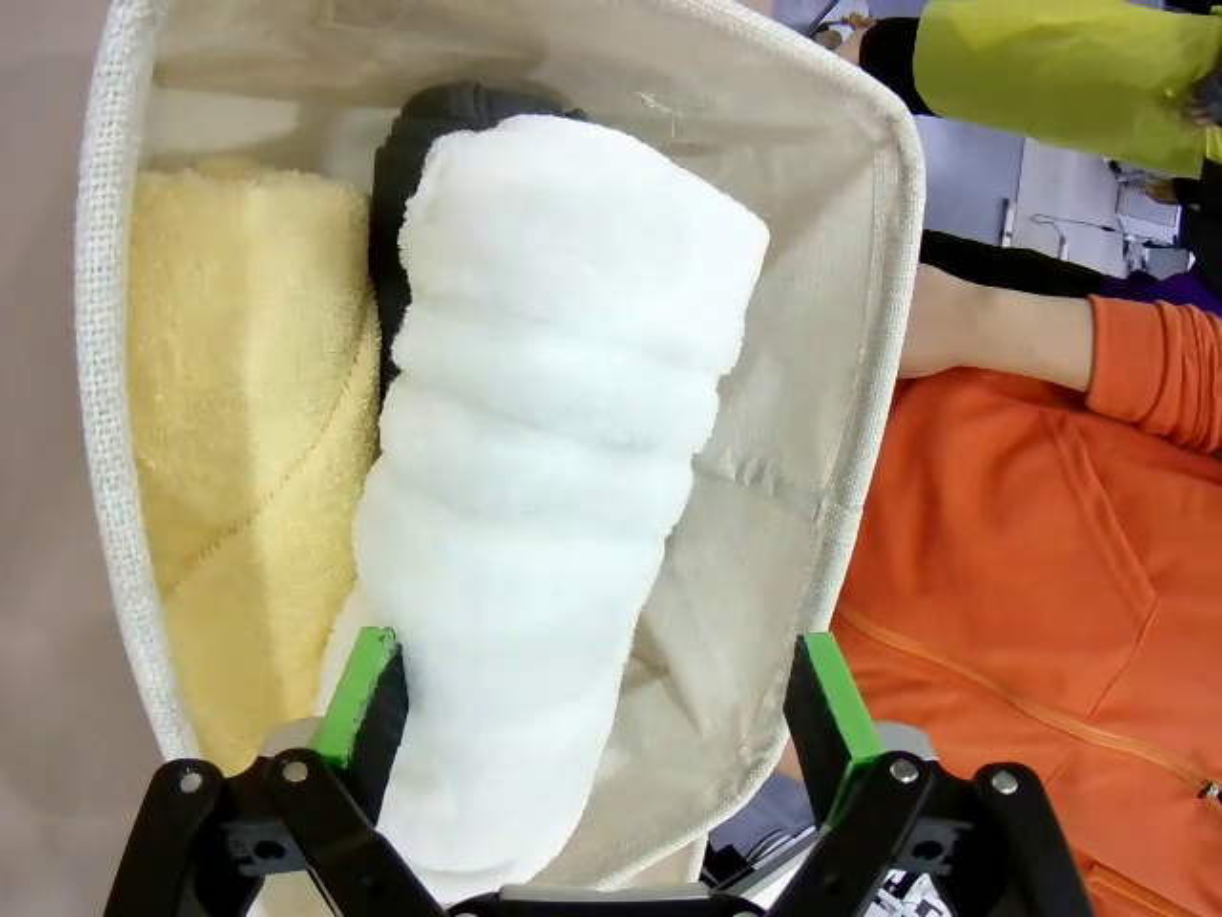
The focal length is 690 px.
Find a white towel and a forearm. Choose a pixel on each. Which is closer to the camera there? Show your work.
White towel: pixel (554, 440), depth ~ 13.9 cm
Forearm: pixel (978, 318), depth ~ 46.0 cm
Compare the depths: 13.9 < 46.0
Closer to the camera: white towel
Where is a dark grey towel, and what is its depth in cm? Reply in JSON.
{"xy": [428, 115], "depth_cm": 17.8}
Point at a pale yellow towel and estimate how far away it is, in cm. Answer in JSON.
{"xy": [249, 440], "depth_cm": 15.8}
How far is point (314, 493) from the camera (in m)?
0.175
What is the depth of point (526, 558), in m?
0.142
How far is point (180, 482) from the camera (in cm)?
15.3
